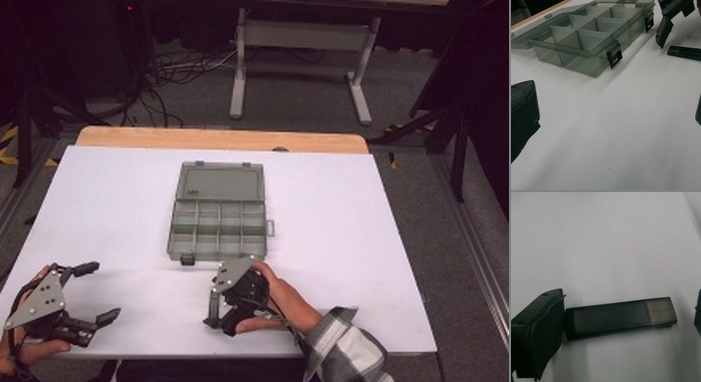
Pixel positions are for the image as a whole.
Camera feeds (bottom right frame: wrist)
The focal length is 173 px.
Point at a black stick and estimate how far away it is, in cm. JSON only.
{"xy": [620, 318], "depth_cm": 9.4}
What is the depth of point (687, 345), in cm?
9.6
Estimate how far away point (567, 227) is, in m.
0.133
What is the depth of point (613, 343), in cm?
9.6
